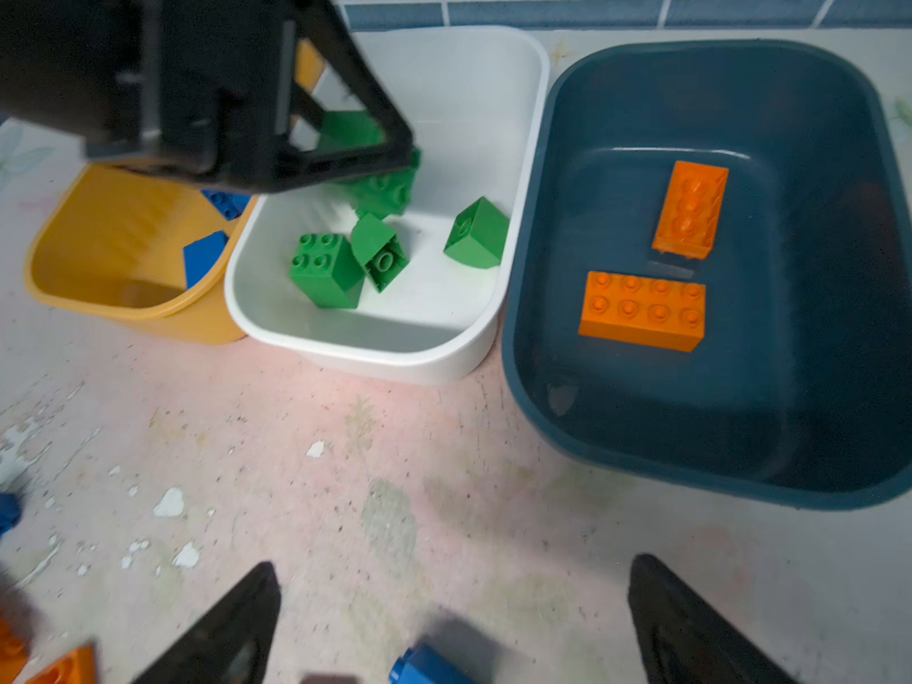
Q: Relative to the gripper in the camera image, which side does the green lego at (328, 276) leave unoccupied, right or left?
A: right
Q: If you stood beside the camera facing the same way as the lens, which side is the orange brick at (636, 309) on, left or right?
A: right
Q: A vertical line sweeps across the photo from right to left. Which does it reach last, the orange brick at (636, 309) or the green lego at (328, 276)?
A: the green lego
